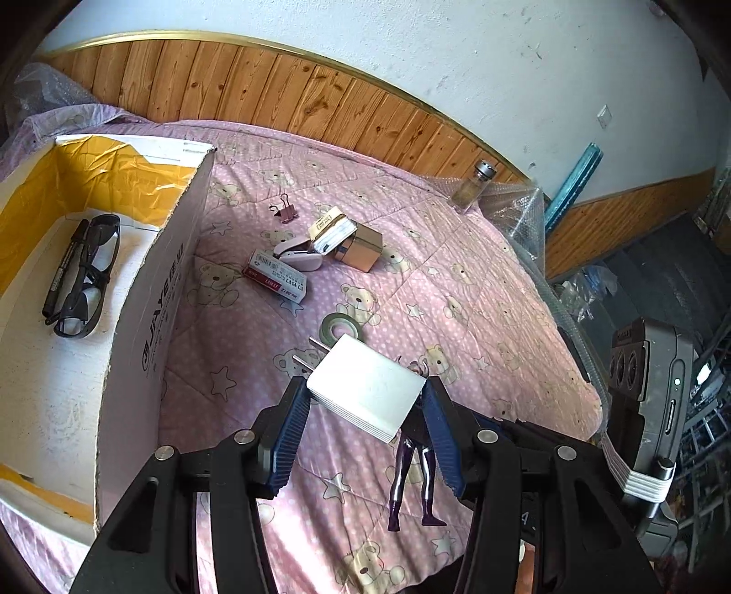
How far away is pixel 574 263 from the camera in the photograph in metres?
1.504

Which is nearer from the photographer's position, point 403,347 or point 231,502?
point 231,502

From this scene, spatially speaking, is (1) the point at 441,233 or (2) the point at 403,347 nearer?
(2) the point at 403,347

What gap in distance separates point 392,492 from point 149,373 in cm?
16.7

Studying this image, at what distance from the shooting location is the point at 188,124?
1.434 feet

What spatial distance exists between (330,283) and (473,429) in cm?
28.5

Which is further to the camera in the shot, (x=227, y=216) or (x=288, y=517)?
(x=227, y=216)

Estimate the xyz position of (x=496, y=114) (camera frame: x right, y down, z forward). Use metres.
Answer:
(0.394, -0.584, 0.624)

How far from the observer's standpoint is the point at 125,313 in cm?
9.0

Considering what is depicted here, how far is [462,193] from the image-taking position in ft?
2.587

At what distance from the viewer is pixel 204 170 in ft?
0.644

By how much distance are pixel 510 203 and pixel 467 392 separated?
86.4 centimetres

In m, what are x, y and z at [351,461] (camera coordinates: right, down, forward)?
(-0.012, 0.132, 0.220)

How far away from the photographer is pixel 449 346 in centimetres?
38.0

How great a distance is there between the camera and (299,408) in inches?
4.03

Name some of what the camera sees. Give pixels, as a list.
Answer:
- scuffed white wall (456, 42)

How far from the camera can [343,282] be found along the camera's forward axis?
0.358m

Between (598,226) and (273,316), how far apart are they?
1.860 m
